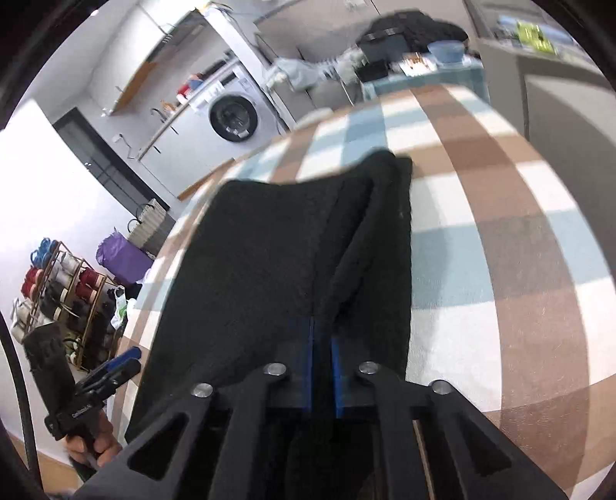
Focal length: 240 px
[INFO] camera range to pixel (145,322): 32.7 centimetres
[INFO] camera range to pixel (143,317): 34.3 centimetres
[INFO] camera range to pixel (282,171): 36.4 centimetres
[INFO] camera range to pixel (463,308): 12.5 centimetres
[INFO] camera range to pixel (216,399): 6.3 centimetres
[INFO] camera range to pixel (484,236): 14.1 centimetres
